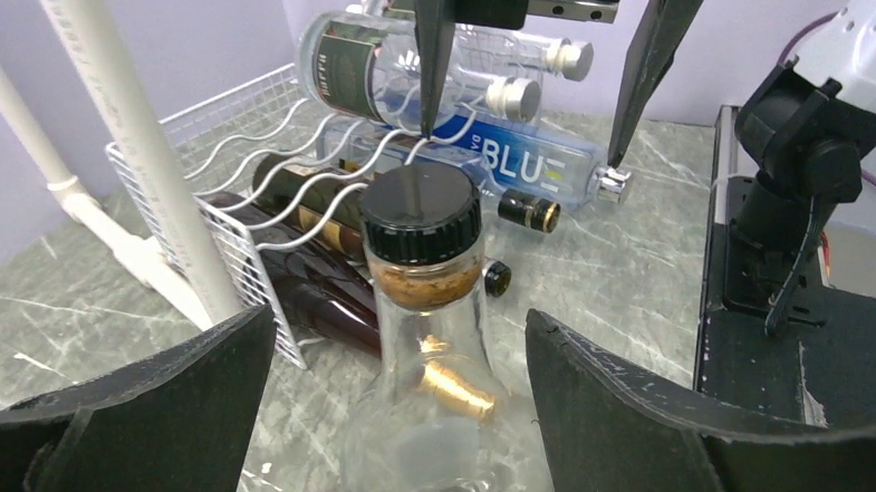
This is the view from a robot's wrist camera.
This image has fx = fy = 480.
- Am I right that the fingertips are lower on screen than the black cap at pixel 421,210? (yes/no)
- yes
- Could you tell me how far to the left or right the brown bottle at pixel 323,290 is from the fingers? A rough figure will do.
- 7 centimeters left
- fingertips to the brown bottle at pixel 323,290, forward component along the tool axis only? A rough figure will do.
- 13 centimeters
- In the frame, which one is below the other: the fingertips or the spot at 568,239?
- the fingertips
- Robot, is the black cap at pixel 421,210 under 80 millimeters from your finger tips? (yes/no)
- yes
